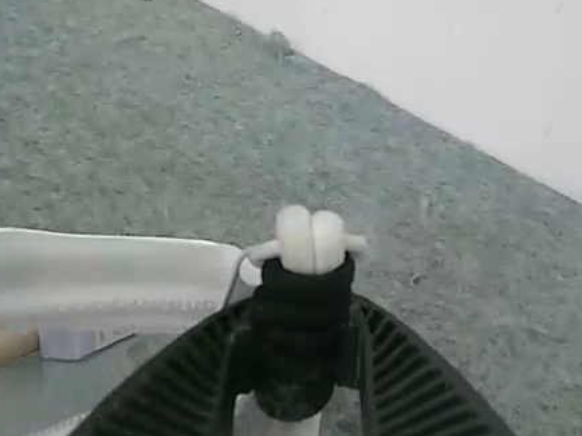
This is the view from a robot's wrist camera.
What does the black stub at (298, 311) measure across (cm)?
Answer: 1.8 centimetres.
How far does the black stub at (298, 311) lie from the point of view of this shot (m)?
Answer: 0.114 metres.
